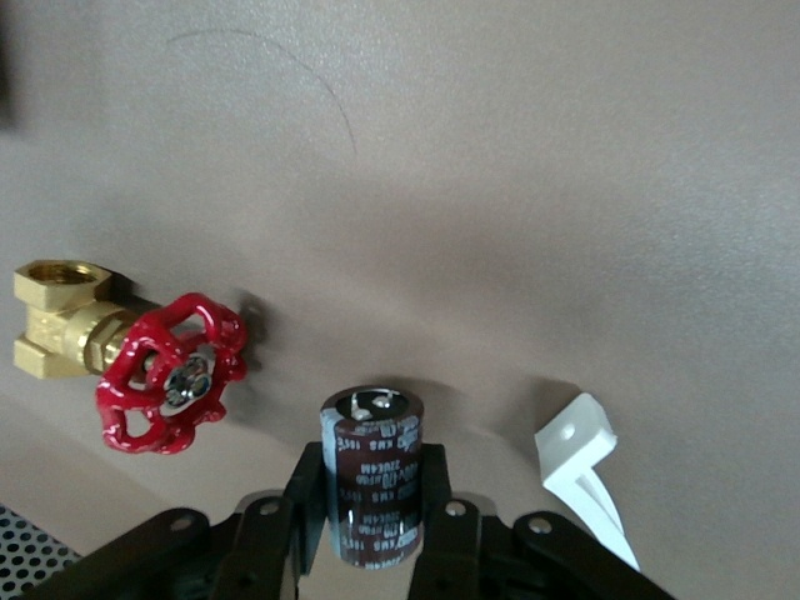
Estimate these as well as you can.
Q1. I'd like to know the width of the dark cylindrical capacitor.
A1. 3 cm

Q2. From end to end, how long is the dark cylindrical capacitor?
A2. 5 cm

